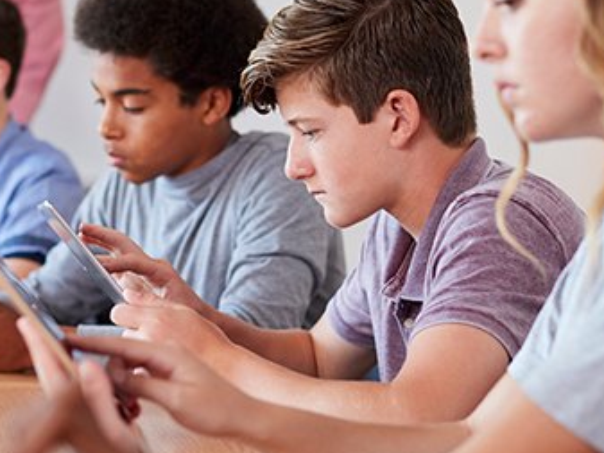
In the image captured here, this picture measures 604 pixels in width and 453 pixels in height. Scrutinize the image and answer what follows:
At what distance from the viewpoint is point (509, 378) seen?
1.28m

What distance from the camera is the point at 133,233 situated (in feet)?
8.19

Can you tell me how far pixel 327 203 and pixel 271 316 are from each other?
0.35 metres

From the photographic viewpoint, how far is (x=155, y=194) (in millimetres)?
2465

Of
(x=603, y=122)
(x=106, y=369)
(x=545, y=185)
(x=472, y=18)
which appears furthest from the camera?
(x=472, y=18)

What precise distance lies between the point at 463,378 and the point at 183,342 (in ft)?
0.93

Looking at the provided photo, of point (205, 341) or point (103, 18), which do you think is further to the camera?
point (103, 18)

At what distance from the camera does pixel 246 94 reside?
6.21 feet

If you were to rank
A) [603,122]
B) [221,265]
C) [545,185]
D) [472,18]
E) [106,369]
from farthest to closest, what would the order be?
[472,18] > [221,265] > [545,185] > [106,369] > [603,122]

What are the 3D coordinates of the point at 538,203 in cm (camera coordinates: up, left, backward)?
(2, -24, -168)

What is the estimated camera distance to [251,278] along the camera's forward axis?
216 cm

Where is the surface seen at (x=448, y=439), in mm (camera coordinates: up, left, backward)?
(-179, -123, -1353)

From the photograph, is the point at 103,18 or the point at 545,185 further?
the point at 103,18

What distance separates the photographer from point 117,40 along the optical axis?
2.36m

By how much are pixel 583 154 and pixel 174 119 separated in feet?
6.32

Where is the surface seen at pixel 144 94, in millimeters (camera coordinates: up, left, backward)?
(198, 235, -2350)

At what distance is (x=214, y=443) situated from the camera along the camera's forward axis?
1.51 meters

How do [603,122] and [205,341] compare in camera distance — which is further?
[205,341]

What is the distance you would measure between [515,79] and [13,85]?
1.88 m

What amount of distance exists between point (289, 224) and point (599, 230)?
108cm

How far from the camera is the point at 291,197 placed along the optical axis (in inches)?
88.4

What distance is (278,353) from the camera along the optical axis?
1963mm

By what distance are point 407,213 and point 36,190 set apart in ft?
3.32
